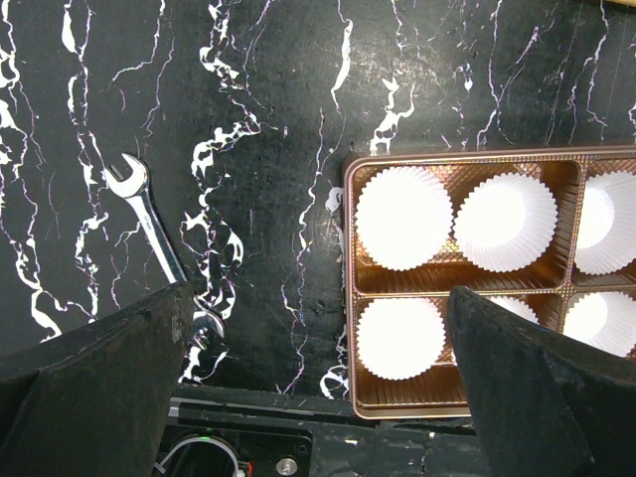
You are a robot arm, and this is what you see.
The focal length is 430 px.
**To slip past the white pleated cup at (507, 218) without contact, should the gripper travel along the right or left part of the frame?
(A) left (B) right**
A

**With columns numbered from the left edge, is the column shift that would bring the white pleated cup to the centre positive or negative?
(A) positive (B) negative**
B

